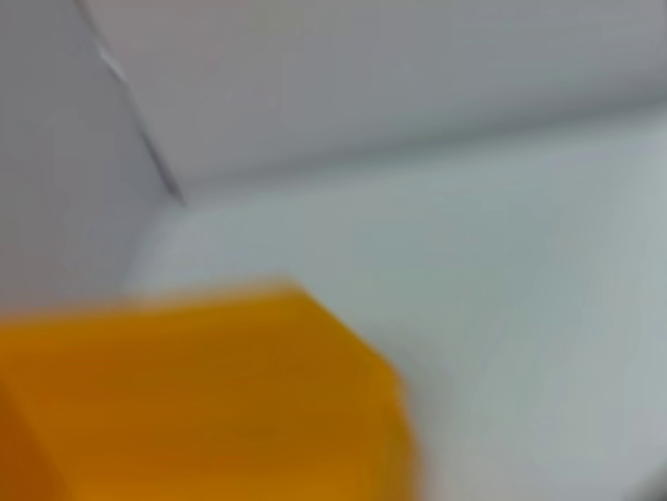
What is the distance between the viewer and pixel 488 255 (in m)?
0.57

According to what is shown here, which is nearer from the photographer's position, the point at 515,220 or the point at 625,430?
the point at 625,430

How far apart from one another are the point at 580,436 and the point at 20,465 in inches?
11.30

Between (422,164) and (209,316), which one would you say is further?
(422,164)

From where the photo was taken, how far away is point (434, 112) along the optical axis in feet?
2.37

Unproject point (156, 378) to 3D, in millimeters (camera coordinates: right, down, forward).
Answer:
(-91, 66, 485)

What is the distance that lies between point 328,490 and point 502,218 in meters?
0.21

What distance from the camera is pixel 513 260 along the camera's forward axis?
0.56 metres

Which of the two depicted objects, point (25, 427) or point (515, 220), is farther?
point (515, 220)

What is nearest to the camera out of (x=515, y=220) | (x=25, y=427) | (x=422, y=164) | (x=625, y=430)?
(x=625, y=430)

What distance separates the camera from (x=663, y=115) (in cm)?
62.6

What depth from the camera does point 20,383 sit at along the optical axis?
1.647 ft

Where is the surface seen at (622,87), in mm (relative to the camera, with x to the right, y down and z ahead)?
(205, -115, 680)

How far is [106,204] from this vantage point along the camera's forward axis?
701 mm

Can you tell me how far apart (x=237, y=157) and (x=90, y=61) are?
134 mm

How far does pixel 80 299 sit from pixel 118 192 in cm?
10.8

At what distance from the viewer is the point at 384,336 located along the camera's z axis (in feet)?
1.79

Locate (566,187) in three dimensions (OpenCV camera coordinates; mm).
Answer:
(148, -40, 603)

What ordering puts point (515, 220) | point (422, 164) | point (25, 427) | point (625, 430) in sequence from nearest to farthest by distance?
point (625, 430)
point (25, 427)
point (515, 220)
point (422, 164)

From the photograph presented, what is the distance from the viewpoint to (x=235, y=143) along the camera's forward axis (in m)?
0.77

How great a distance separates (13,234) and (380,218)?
0.23 meters

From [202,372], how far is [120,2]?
338mm

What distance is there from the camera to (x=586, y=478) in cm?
43.5
